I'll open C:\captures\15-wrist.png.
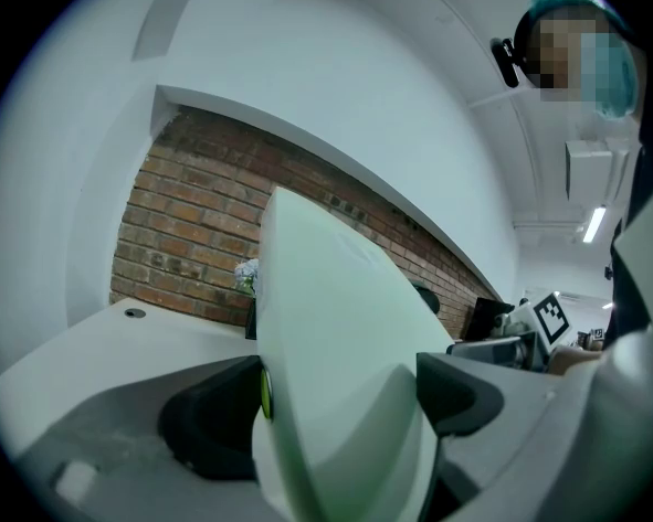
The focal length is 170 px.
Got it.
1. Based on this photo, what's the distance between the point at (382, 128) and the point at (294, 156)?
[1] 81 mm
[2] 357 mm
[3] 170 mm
2
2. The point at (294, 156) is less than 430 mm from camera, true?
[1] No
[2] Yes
1
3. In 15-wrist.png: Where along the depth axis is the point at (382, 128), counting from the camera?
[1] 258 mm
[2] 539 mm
2
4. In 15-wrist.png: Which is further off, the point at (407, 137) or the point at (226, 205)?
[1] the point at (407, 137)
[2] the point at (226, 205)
1
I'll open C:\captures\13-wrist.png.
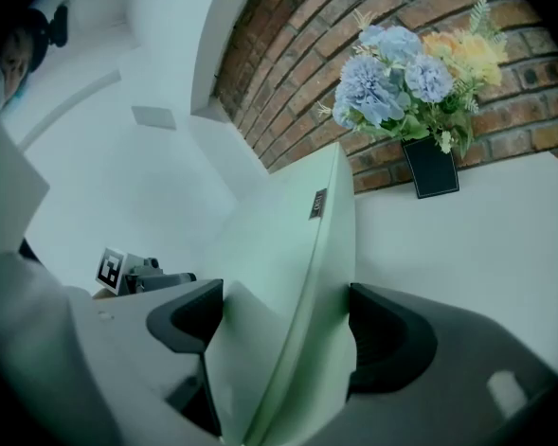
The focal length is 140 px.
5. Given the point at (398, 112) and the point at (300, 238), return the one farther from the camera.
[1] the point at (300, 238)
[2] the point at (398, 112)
2
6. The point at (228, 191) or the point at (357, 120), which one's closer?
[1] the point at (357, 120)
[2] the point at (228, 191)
1
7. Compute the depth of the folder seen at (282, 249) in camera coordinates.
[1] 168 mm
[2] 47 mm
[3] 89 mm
3
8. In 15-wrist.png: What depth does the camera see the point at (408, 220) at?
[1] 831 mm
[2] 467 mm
1
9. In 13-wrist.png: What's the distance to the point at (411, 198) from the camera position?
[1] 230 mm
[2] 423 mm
1
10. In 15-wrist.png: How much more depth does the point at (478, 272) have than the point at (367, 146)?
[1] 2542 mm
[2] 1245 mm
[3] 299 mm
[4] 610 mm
4
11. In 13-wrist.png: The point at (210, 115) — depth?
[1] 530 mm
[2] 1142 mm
1
